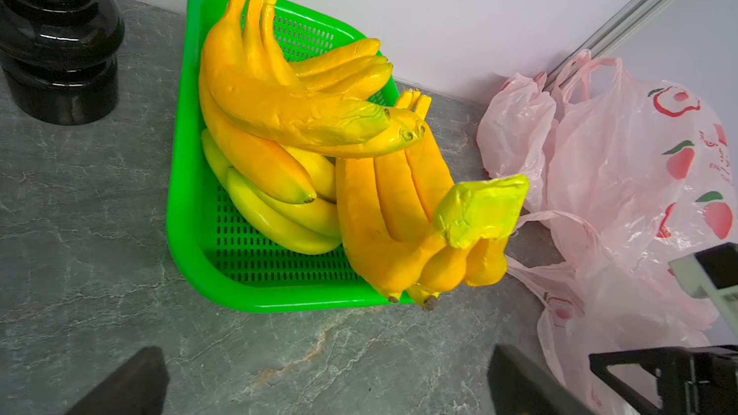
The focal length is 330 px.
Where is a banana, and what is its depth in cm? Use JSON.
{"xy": [288, 234], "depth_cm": 30.8}
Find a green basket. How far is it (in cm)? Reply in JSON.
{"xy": [238, 269], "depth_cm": 32.6}
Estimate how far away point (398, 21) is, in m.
0.607
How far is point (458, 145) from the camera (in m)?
0.640
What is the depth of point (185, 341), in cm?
28.0
